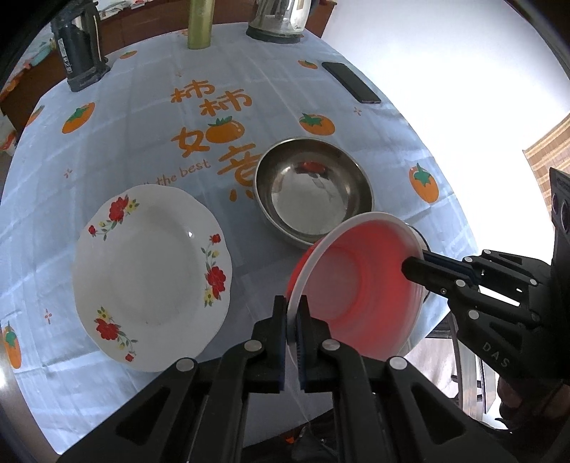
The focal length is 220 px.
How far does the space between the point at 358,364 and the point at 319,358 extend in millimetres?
16

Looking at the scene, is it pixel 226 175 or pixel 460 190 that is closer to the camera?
pixel 226 175

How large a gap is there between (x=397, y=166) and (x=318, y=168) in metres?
0.19

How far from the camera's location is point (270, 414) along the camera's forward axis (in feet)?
0.63

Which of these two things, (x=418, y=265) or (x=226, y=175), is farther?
(x=226, y=175)

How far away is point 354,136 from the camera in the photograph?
33.3cm

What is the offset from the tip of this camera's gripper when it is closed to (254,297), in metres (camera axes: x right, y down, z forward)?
(-0.035, 0.020, 0.095)

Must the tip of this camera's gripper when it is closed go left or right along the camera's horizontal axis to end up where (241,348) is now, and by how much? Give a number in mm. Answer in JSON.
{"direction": "left", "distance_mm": 18}

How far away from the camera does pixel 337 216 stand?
244mm

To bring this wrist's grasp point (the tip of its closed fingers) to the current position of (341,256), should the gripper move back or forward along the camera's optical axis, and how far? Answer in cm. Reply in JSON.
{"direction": "forward", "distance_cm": 3.7}

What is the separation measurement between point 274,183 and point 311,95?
0.833 feet

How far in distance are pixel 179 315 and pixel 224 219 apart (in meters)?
0.12

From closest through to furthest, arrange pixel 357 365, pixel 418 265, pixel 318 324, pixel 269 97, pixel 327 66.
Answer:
1. pixel 357 365
2. pixel 318 324
3. pixel 418 265
4. pixel 269 97
5. pixel 327 66

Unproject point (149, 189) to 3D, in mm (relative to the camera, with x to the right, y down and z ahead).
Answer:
(-141, -57, 186)

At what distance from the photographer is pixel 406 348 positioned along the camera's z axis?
248 mm

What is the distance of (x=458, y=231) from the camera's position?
343 millimetres

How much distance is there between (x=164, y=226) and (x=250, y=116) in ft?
0.70

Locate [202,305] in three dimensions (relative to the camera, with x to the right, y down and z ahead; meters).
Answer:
(-0.076, 0.055, 0.183)

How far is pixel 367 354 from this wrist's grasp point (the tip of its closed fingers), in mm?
78

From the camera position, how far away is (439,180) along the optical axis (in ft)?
1.21

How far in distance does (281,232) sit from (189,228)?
3.61 inches

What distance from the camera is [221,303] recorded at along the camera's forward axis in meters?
0.18

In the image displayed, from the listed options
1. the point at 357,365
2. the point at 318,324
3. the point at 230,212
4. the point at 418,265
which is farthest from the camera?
the point at 230,212

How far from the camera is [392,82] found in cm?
46.7

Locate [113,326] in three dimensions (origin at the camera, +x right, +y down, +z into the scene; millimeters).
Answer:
(-171, 80, 155)

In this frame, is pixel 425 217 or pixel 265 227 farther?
pixel 425 217

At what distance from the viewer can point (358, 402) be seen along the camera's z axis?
0.05m
